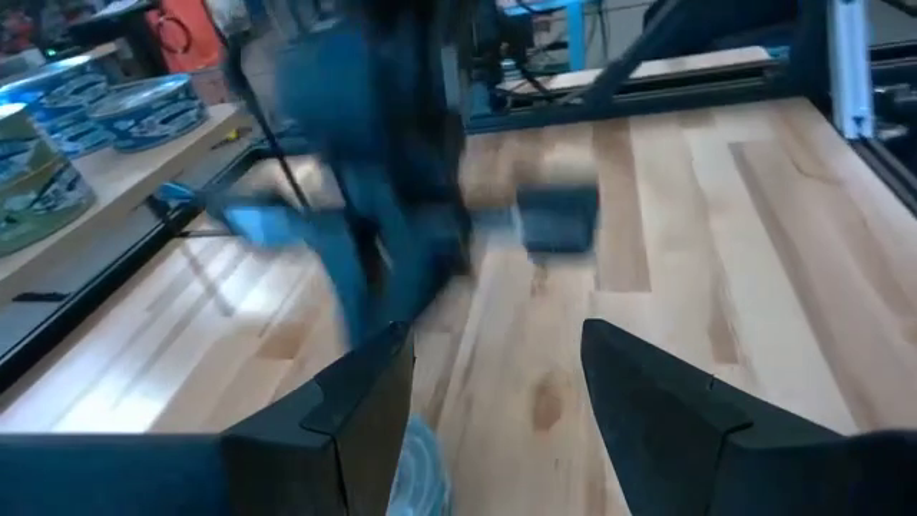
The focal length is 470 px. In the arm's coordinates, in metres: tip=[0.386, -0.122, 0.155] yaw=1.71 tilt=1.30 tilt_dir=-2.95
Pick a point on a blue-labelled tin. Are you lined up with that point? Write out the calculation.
Blue-labelled tin: pixel (151, 109)
Spot straight below the gripper: below the picture
Offset right in the picture ≈ -0.257 m
Offset up in the picture ≈ 0.286 m
Picture right, in the arm's axes = (cos(yaw), sin(yaw)) = (cos(1.71), sin(1.71)) = (-0.139, 0.990)
Picture up, in the arm's axes = (-sin(yaw), cos(yaw)) = (-0.990, -0.139)
Move = offset right · picture right + offset up · picture up = -0.257 · (-0.139, 0.990) + 0.286 · (-0.990, -0.139) = (-0.247, -0.294) m
Goal = tip + move = (0.386, -0.122) + (-0.247, -0.294) = (0.139, -0.416) m
Length of the move = √((-0.247)² + (-0.294)²) = 0.384 m
Lined up (within 0.02 m)? 0.384 ≥ 0.02, so no
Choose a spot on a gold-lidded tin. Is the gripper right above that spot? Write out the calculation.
Gold-lidded tin: pixel (46, 192)
Spot straight below the gripper: below the picture
Offset right in the picture ≈ -0.261 m
Offset up in the picture ≈ 0.168 m
Picture right, in the arm's axes = (cos(yaw), sin(yaw)) = (cos(1.71), sin(1.71)) = (-0.139, 0.990)
Picture up, in the arm's axes = (-sin(yaw), cos(yaw)) = (-0.990, -0.139)
Move = offset right · picture right + offset up · picture up = -0.261 · (-0.139, 0.990) + 0.168 · (-0.990, -0.139) = (-0.130, -0.282) m
Goal = tip + move = (0.386, -0.122) + (-0.130, -0.282) = (0.256, -0.404) m
Length of the move = √((-0.130)² + (-0.282)²) = 0.311 m
Lined up (within 0.02 m)? 0.311 ≥ 0.02, so no
